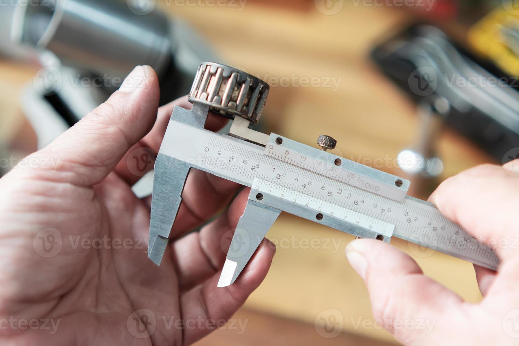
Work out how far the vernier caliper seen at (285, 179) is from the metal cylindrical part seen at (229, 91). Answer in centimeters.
3.7 centimeters
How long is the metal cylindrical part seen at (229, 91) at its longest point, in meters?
0.025 meters
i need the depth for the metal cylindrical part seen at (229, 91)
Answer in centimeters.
15.1 centimeters
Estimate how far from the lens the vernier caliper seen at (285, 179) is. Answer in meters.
0.159 meters
